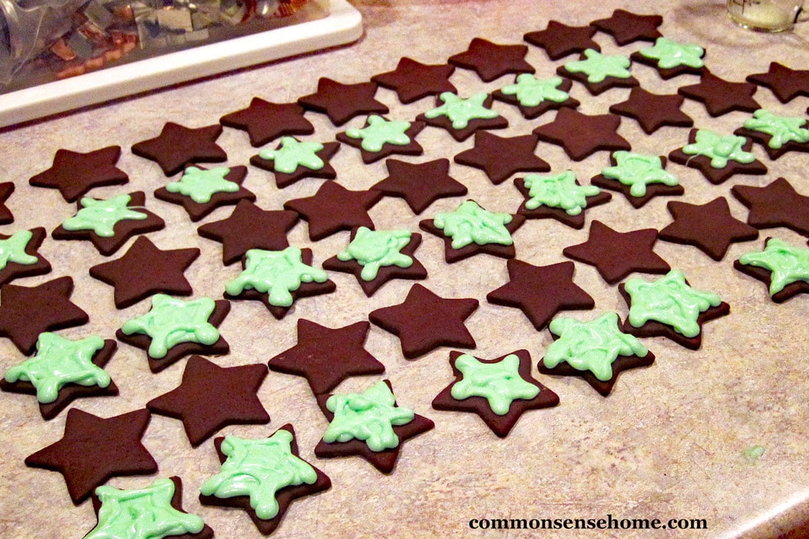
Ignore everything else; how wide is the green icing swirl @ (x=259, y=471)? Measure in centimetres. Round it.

5 centimetres

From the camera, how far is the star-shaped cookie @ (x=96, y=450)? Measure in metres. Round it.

Roughly 0.59 metres from the viewpoint.

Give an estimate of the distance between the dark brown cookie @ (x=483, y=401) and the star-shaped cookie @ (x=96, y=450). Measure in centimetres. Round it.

Approximately 20 centimetres.

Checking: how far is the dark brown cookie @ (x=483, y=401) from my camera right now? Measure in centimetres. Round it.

Looks like 61 centimetres.

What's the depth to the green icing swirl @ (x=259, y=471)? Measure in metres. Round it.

Approximately 0.57 metres.

